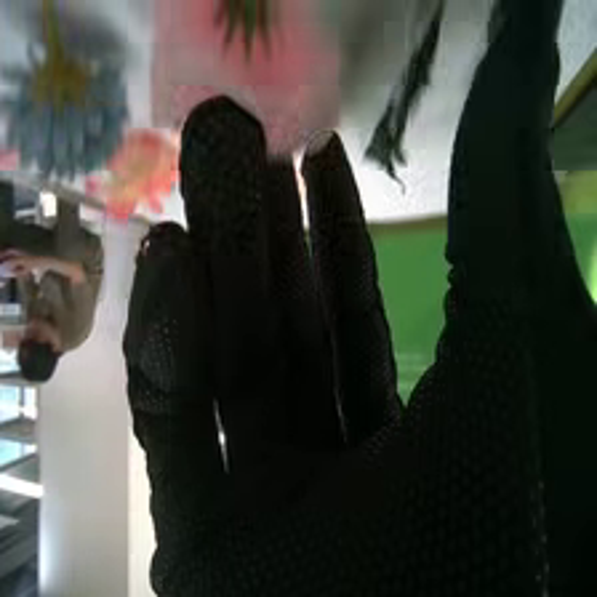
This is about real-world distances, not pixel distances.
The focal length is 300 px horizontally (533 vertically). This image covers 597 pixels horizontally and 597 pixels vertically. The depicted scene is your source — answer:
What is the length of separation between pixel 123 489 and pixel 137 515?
0.170 metres

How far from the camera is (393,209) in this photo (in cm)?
27.4

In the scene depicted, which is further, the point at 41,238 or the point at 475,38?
the point at 41,238

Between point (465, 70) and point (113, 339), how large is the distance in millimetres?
2989

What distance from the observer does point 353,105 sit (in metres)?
0.140

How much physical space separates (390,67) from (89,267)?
101.46 inches

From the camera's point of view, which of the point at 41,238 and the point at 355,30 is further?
the point at 41,238

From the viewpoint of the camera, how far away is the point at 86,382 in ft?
8.506

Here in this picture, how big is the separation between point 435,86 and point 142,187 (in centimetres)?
14.7

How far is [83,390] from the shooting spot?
102.17 inches

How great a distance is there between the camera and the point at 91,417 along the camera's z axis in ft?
8.454

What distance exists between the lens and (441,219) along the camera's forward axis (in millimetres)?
299

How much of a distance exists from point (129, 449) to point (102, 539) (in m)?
0.495

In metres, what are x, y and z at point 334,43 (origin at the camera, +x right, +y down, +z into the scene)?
(0.012, -0.051, 0.108)

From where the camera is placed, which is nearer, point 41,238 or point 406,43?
point 406,43

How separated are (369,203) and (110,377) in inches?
114.09

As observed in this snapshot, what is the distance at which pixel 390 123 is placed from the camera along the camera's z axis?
154 mm

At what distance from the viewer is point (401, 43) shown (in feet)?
0.358

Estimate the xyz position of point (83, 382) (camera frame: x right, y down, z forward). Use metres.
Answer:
(-1.892, 0.421, 2.597)

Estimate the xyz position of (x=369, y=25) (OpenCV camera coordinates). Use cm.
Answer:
(2.3, -5.2, 10.2)

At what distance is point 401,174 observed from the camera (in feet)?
0.691
